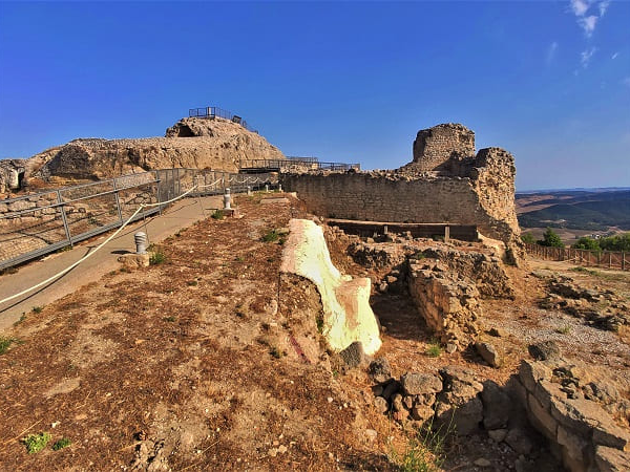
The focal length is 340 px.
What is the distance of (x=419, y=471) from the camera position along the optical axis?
3.18m

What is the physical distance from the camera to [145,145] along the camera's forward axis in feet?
76.9

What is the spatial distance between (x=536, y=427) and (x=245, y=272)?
5.37m

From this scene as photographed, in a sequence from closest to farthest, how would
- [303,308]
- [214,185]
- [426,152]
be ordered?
[303,308] < [214,185] < [426,152]

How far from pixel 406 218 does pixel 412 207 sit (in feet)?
2.16

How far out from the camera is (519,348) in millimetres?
8171

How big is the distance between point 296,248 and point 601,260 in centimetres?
2207

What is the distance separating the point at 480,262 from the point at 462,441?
26.7ft

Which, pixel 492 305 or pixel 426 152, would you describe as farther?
pixel 426 152

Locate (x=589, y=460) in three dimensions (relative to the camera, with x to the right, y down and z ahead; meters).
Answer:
(2.68, 2.20, 3.35)

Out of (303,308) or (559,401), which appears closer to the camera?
(559,401)

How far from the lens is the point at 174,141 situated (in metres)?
25.1

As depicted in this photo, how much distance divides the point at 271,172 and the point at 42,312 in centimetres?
2112

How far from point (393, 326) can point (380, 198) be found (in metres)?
10.4

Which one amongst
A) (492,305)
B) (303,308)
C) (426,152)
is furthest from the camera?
(426,152)

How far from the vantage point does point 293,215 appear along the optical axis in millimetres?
12396

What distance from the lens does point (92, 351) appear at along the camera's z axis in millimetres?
4344

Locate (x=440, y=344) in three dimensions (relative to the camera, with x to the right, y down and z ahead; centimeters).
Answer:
(295, 255, 805)

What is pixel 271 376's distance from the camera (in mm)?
4272

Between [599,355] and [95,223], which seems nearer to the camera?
[599,355]

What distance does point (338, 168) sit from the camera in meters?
26.3

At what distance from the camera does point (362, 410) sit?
14.7 feet

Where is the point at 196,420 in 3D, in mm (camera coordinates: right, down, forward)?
(-1201, 1874, 3477)
